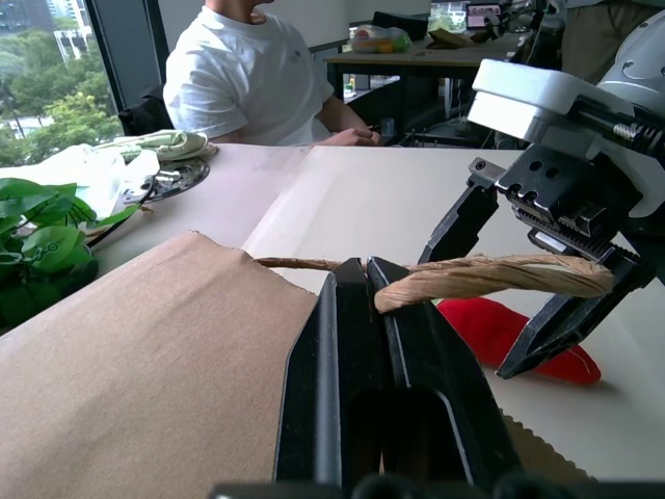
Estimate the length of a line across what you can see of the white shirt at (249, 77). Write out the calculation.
Actual size ≈ 37.5 cm
Endpoints: (168, 68), (332, 87)
Apparent size = sqrt((332 - 168)^2 + (87 - 68)^2) = 165 px
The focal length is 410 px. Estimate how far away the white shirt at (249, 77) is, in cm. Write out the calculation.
Distance from the camera = focal length * actual size / apparent size = 410 * 37.5 / 165 = 93.2 cm
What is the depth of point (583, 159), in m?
0.159
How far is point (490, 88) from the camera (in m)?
0.149
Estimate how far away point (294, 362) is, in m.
0.064
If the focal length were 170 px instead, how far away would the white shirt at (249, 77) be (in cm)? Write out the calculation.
Distance from the camera = focal length * actual size / apparent size = 170 * 37.5 / 165 = 38.6 cm
